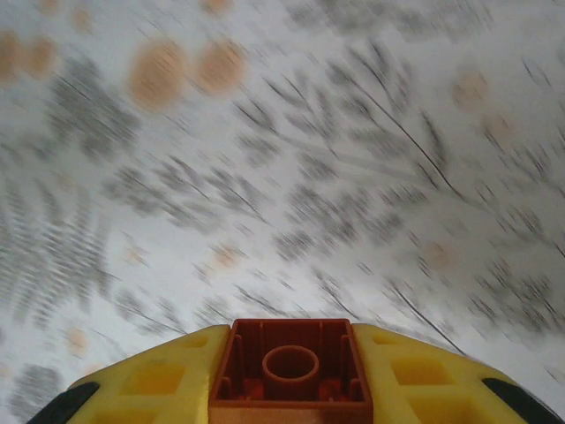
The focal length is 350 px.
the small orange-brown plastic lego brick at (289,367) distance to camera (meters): 0.089
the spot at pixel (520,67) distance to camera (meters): 0.129
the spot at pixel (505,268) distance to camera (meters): 0.129
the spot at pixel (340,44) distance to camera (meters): 0.156
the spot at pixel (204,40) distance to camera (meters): 0.184
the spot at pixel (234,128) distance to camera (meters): 0.175
